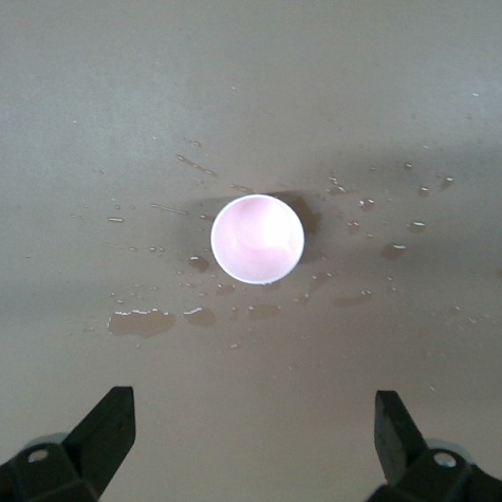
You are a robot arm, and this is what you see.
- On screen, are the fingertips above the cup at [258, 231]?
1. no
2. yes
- 1
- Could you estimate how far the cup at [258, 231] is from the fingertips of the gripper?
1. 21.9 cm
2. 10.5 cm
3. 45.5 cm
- 1
